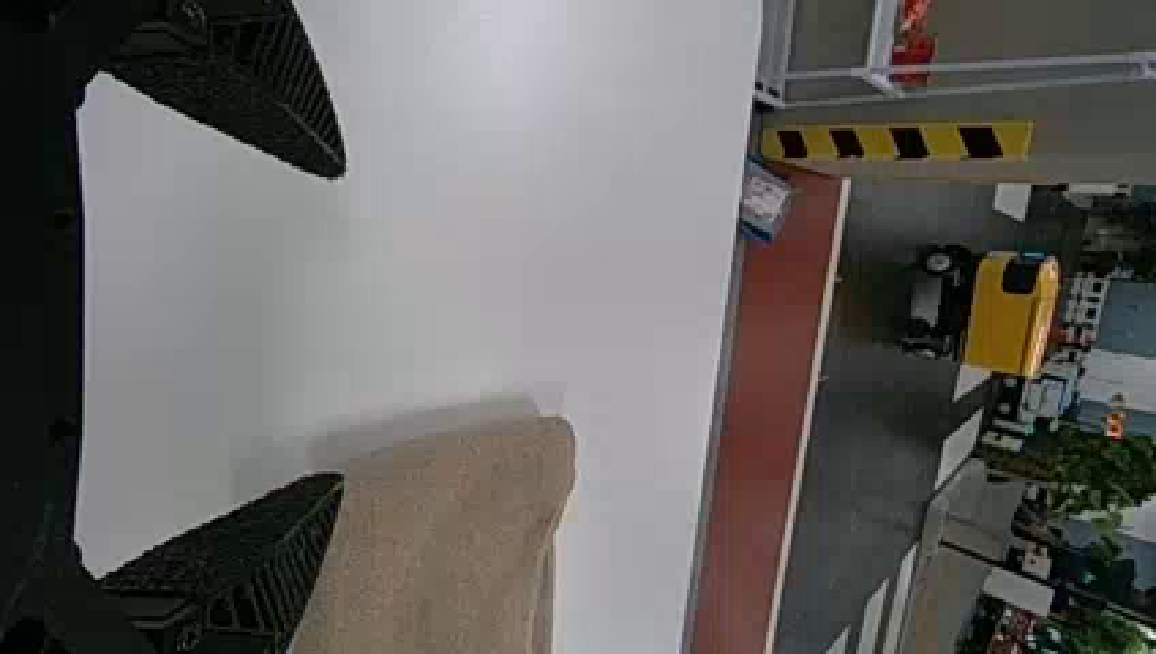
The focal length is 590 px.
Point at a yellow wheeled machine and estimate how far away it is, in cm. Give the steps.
Pixel: (985, 295)
Edge pixels: (971, 363), (994, 254)
Size in pixels = √((994 - 971)² + (363 - 254)²) = 111 px
Actual size ≈ 71.0 cm
Distance from the camera = focal length × actual size / size in pixels = 590 × 71.0 / 111 = 377.4 cm
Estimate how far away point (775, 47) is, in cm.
193.9
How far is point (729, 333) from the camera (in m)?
2.233
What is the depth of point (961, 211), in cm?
447.2
